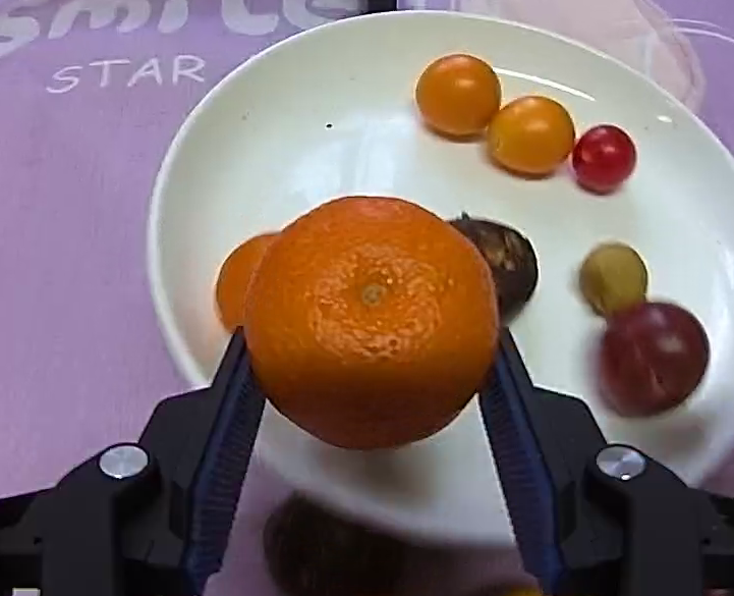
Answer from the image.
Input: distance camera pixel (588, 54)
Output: 11.4 in
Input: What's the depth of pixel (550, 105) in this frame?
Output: 10.1 in
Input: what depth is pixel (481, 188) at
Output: 10.7 in
